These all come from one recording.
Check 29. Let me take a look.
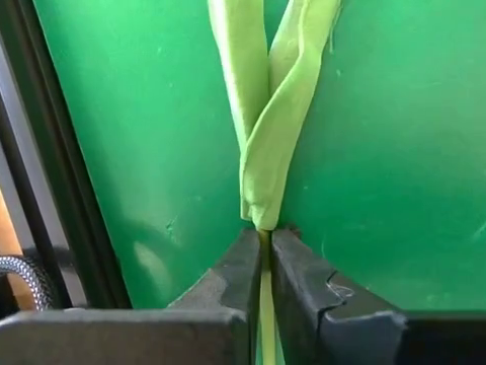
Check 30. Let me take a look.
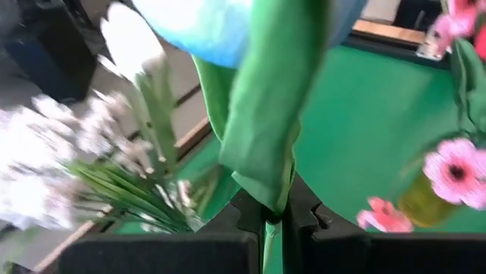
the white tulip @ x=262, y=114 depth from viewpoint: 0.06 m
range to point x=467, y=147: 0.14 m
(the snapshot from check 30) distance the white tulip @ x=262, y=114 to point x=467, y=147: 0.15 m
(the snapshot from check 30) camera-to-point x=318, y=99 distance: 0.58 m
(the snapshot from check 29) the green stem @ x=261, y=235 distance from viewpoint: 0.10 m
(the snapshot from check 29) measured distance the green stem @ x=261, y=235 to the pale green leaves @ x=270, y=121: 0.03 m
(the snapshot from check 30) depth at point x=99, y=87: 2.17 m
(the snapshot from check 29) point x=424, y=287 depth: 0.10 m
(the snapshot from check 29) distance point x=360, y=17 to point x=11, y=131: 0.11 m
